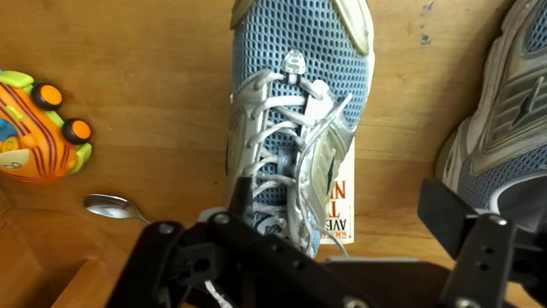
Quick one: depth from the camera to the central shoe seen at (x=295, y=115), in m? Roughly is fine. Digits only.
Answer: 0.19
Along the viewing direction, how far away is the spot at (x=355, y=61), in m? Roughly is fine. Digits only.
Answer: 0.20
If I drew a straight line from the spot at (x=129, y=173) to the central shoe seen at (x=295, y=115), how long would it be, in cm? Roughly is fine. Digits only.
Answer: 28
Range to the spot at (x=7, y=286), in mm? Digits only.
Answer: 422
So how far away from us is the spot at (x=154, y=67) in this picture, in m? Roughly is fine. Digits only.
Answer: 0.31
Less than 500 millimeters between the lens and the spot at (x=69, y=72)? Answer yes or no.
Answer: Yes.
